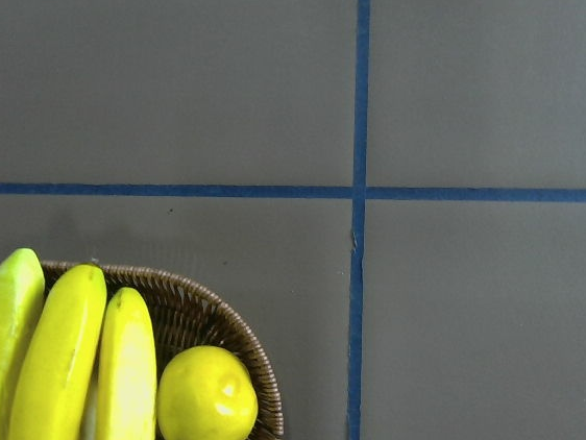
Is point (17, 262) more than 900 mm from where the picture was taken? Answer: No.
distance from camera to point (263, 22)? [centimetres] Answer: 40.6 cm.
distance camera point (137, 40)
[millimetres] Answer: 421 mm.
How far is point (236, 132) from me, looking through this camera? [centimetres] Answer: 40.5 cm.
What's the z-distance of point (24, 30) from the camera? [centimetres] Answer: 43.7 cm.
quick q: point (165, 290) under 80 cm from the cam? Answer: Yes.
